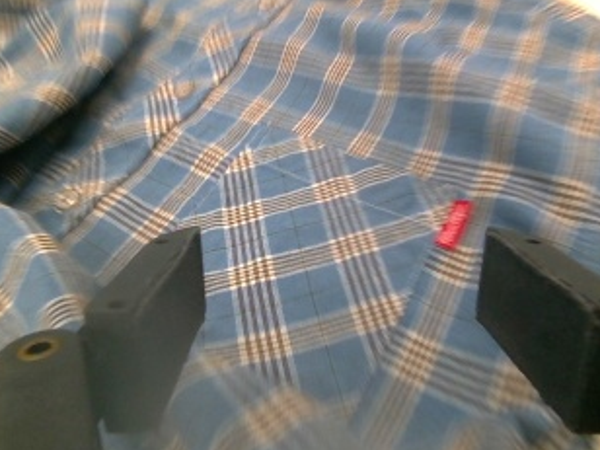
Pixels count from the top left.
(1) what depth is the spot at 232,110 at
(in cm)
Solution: The spot at 232,110 sits about 29.1 centimetres away.
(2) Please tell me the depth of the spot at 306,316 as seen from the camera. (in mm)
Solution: I'd estimate 206 millimetres.
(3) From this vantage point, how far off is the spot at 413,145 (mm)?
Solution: Estimated at 255 millimetres.
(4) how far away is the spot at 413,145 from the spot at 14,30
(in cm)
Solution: Approximately 29.3 centimetres.
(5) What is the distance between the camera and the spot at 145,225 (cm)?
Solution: 24.5 centimetres from the camera.
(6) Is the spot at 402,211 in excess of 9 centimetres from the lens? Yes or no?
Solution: yes
